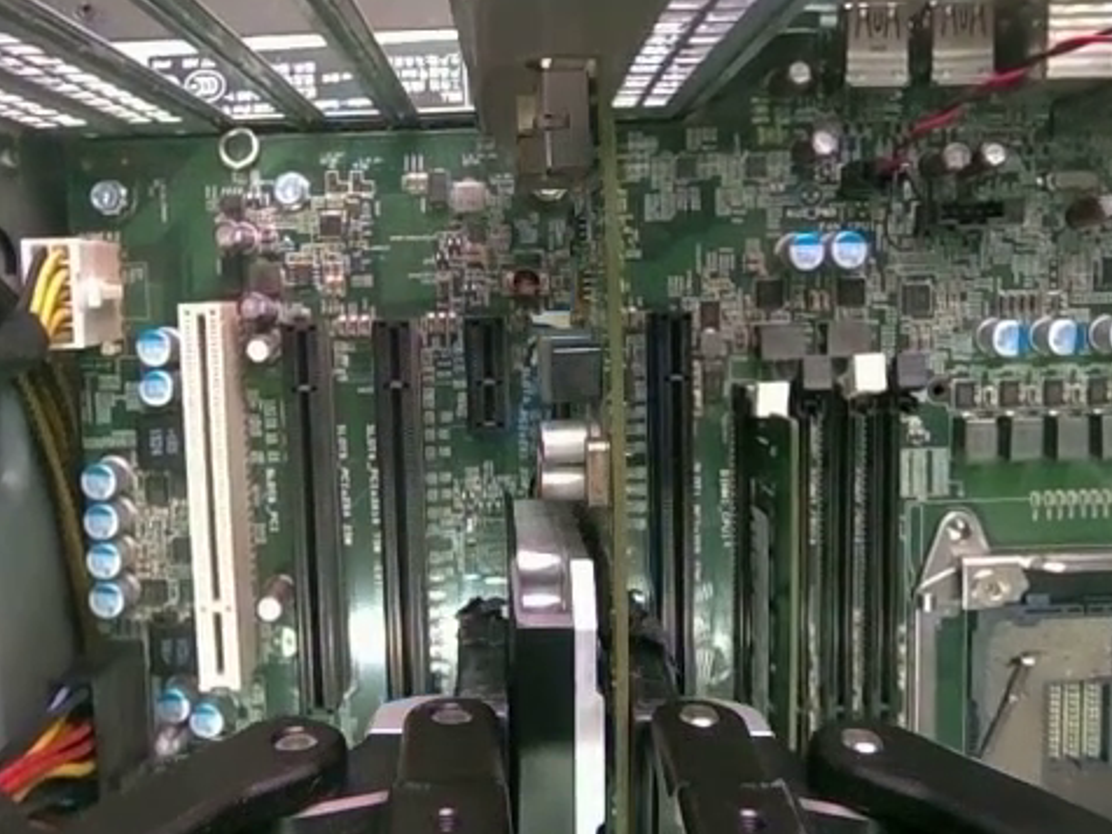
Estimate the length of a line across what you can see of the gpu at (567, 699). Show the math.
True size ≈ 1.2 cm
Edges: (510, 699), (601, 699)
Size in the image = 601 - 510 = 91 px
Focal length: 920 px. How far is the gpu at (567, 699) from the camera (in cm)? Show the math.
Distance from the camera = focal length · true size / size in the image = 920 · 1.2 / 91 = 12.1 cm
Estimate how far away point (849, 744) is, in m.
0.099
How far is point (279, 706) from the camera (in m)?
0.215
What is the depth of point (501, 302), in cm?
21.0
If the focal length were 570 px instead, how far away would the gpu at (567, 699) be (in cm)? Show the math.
Distance from the camera = focal length · true size / size in the image = 570 · 1.2 / 91 = 7.5 cm
